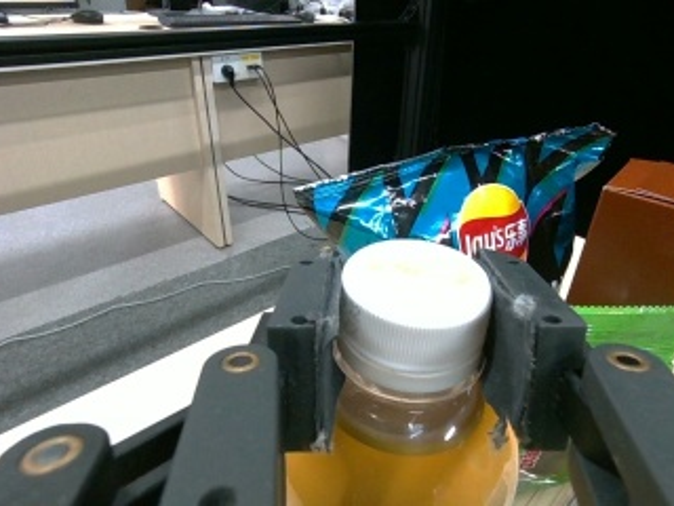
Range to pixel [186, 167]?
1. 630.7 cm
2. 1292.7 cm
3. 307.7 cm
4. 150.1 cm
4
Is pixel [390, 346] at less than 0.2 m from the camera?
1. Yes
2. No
1
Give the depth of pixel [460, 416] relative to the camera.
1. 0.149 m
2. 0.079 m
2
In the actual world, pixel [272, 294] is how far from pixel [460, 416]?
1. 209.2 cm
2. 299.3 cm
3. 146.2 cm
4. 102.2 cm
3
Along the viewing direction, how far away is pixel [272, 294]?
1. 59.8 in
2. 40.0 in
1
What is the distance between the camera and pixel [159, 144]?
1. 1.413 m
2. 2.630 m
1
